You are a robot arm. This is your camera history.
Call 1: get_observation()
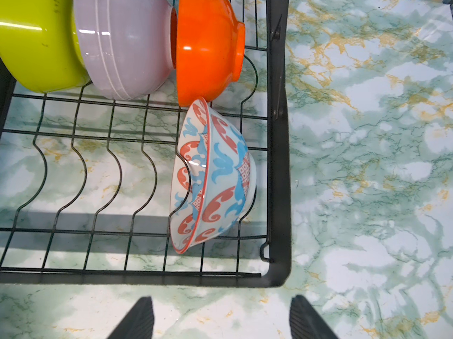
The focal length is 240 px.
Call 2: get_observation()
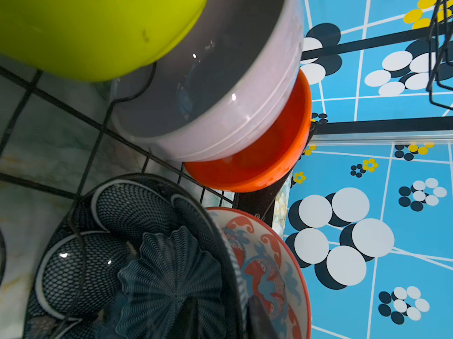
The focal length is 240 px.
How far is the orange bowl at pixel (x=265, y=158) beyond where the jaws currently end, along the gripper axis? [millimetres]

about 90 millimetres

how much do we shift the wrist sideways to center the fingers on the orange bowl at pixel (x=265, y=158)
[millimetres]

34 millimetres right

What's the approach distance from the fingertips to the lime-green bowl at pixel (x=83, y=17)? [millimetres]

about 12 millimetres

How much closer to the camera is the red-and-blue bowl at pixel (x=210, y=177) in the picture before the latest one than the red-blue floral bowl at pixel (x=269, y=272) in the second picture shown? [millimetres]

25 millimetres

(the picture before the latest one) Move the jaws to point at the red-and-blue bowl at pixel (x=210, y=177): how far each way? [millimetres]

4 millimetres left, 20 millimetres up

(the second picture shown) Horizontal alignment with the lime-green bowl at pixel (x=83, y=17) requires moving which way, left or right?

left

